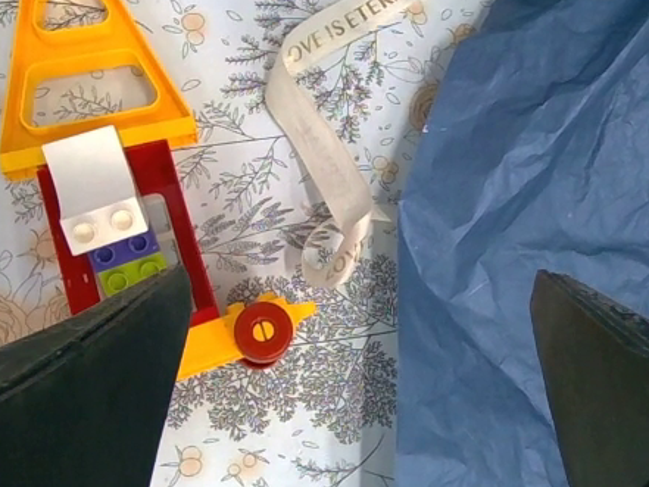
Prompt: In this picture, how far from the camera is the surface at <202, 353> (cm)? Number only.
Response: 30

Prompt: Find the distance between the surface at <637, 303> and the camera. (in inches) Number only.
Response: 15

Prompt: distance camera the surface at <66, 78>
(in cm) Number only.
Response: 35

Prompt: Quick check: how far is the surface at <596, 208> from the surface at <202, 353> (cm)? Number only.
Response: 26

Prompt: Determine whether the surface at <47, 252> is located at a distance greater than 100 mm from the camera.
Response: yes

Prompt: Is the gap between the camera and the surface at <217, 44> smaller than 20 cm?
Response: no

